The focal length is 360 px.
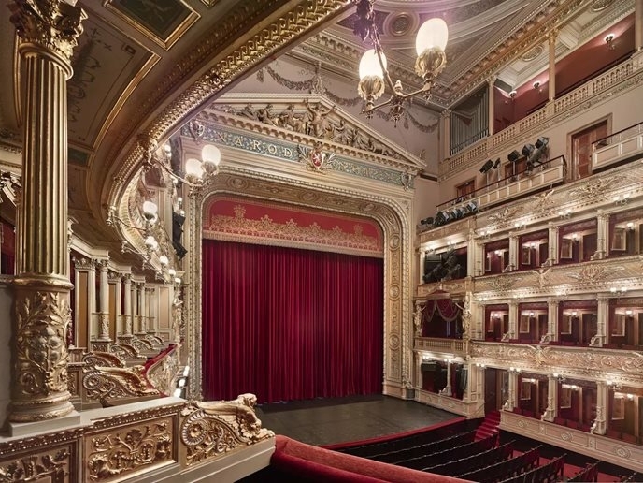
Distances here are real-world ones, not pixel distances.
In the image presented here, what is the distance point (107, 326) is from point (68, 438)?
541cm

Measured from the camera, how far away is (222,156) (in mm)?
9892

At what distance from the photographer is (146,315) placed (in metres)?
8.49

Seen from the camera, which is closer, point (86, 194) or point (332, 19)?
point (332, 19)

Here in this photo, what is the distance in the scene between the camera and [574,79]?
11238mm

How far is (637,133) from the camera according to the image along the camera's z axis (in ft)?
25.6

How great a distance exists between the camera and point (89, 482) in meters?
1.49

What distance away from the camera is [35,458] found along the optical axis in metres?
1.33

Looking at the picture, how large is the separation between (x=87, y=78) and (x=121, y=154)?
3.11 feet

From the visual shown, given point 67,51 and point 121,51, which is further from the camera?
point 121,51

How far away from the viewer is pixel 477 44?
39.8ft

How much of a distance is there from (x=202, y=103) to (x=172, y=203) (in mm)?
6147

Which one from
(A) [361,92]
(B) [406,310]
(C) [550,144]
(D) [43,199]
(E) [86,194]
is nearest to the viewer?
(D) [43,199]

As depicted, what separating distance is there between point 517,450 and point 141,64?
11040 mm

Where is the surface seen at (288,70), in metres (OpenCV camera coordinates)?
(-1.08, -5.53, 11.53)

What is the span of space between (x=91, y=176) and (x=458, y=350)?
10.3 meters

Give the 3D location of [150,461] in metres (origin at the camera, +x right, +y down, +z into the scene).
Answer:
(-0.82, 1.06, 1.70)

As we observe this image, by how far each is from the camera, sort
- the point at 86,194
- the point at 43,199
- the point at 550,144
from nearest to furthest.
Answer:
1. the point at 43,199
2. the point at 86,194
3. the point at 550,144

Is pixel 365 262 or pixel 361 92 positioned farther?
pixel 365 262

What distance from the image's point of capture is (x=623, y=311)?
7.74m

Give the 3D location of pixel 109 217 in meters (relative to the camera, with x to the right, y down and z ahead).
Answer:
(-2.84, -0.32, 4.76)

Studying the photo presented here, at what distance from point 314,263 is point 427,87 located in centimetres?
1035

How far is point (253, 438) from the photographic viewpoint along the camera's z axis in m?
2.01
